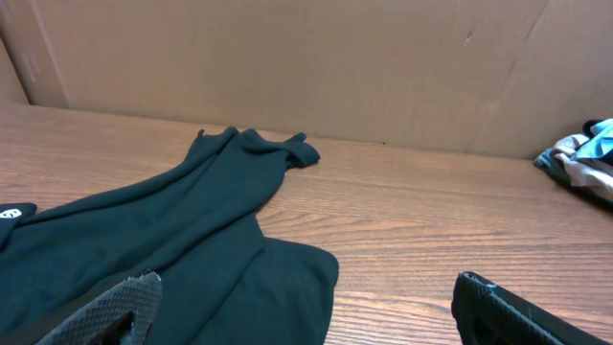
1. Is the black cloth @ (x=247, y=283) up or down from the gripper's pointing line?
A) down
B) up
A)
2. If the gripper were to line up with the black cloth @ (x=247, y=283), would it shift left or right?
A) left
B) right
A)
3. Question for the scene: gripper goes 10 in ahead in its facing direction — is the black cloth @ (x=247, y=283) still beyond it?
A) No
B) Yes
A)
